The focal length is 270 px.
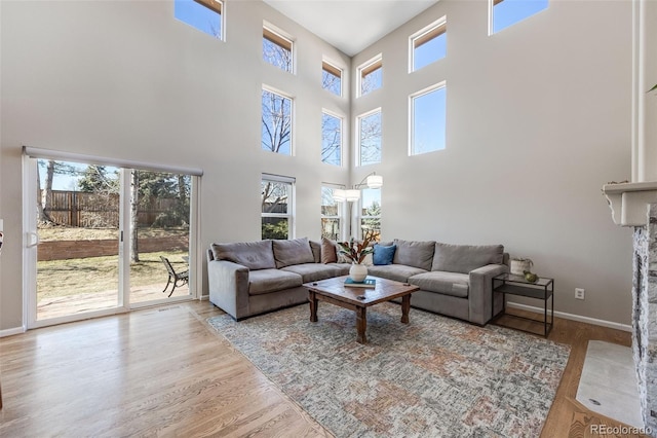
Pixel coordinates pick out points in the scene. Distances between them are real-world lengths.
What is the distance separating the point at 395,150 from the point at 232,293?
12.3 ft

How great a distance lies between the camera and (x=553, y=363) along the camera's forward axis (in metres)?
2.26

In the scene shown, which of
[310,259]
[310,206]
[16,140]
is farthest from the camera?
[310,206]

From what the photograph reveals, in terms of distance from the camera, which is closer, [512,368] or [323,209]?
[512,368]

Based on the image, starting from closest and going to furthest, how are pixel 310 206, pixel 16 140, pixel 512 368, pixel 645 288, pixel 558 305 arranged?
1. pixel 645 288
2. pixel 512 368
3. pixel 16 140
4. pixel 558 305
5. pixel 310 206

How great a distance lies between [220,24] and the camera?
434 cm

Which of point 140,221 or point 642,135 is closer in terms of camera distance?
point 642,135

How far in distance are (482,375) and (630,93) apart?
3330 mm

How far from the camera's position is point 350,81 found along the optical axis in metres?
6.18

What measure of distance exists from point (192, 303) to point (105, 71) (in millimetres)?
3076

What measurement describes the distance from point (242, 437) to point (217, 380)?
0.63 m

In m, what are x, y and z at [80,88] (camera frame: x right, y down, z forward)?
(-2.79, -1.46, 3.09)

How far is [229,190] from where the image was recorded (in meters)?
4.32

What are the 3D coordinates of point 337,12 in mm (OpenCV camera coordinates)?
(154, -3633, 4844)

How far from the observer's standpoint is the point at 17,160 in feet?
9.14

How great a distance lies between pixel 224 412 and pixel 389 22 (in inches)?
241

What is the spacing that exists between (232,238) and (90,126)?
2.18 m

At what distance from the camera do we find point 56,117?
2961mm

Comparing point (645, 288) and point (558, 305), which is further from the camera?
point (558, 305)

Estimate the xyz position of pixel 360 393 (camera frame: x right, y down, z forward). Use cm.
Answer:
(22, 118, 187)

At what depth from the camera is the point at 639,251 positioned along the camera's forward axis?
6.68ft

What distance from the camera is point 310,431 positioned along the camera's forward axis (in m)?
1.55

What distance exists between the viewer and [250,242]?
14.0ft
